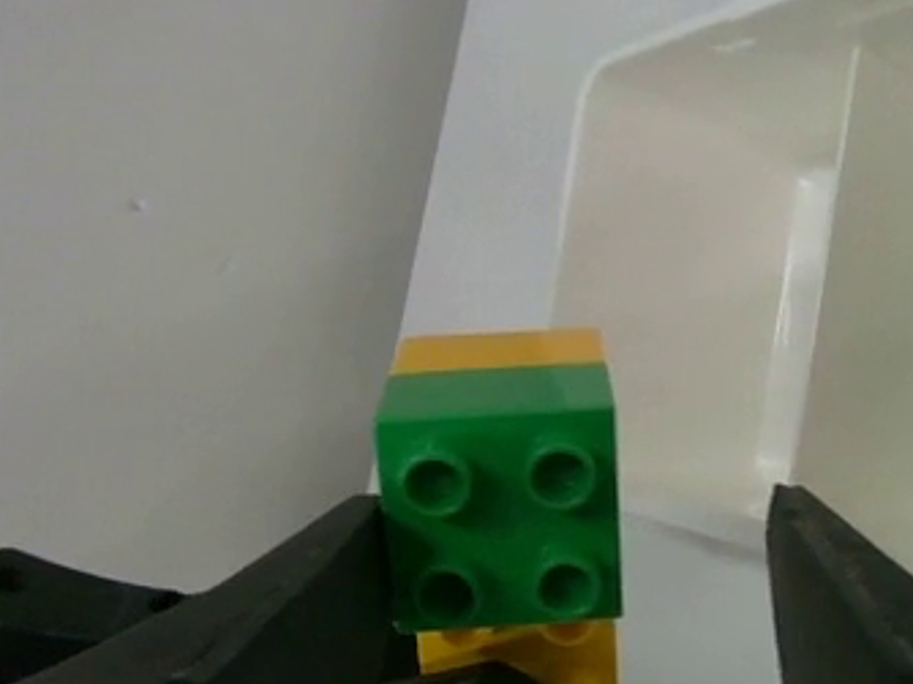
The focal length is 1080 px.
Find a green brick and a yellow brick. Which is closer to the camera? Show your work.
Green brick: at (494, 456), depth: about 13.6 cm
Yellow brick: at (554, 347), depth: about 16.0 cm
Depths: 13.6 < 16.0
Answer: green brick
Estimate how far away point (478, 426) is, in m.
0.14
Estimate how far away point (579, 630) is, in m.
0.16
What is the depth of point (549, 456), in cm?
13.7
